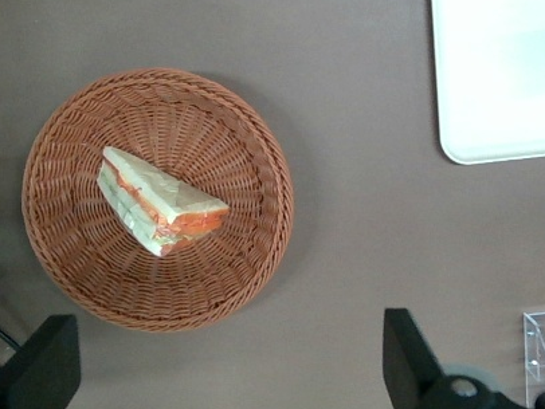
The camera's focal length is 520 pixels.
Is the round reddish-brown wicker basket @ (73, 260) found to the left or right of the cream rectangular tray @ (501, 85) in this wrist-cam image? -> left
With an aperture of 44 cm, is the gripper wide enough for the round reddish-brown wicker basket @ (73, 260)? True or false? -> true
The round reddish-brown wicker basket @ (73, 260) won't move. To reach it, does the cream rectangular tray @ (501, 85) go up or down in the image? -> down
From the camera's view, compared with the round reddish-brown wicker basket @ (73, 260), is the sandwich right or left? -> right
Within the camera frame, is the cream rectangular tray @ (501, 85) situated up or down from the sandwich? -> up
